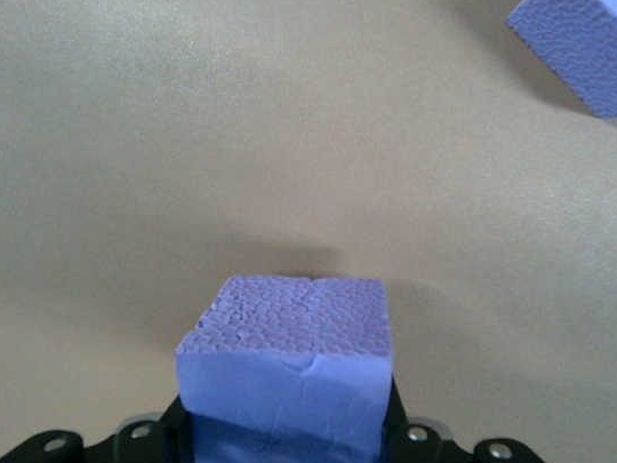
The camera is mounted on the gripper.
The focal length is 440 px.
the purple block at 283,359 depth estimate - 11.6 cm
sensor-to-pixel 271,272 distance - 21.2 cm
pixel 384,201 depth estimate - 20.0 cm
